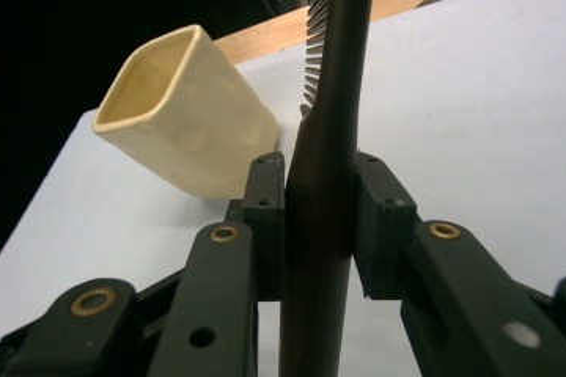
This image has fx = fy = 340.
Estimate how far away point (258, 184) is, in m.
0.091
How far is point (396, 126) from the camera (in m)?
0.248
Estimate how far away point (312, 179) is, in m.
0.088
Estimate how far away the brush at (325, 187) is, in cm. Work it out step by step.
Physical size ≈ 1.9 cm
Opposite edges: (286, 185), (357, 190)
Size in pixels = √((357 − 286)² + (190 − 185)²) = 71 px
Distance from the camera = focal length × physical size / size in pixels = 340 × 1.9 / 71 = 9.1 cm
